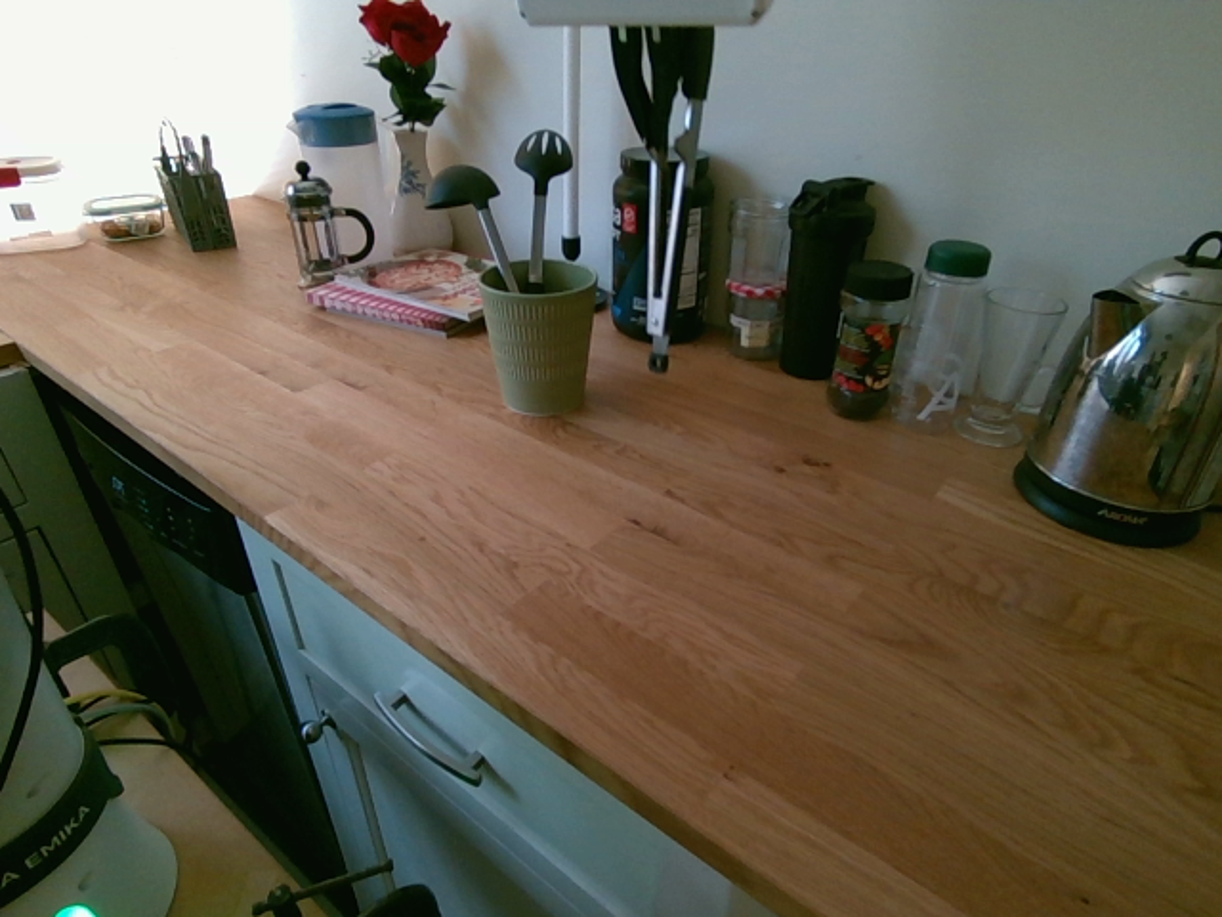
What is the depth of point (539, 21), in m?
0.600
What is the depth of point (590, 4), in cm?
57.5
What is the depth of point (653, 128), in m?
0.630
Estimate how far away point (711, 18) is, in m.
0.548
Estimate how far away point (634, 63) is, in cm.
59.9
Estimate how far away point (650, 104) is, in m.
0.617
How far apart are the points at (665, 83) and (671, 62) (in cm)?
1.6
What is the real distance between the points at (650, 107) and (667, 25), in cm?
6.4
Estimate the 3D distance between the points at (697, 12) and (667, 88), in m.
0.072
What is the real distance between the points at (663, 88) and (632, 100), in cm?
2.9
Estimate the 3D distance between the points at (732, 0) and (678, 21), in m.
0.043
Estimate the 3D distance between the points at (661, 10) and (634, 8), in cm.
2.1
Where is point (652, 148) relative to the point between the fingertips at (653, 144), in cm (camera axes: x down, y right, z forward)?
0.7, -0.2, -0.9
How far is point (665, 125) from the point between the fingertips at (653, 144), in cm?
1.9
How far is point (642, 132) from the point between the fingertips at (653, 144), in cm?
1.9
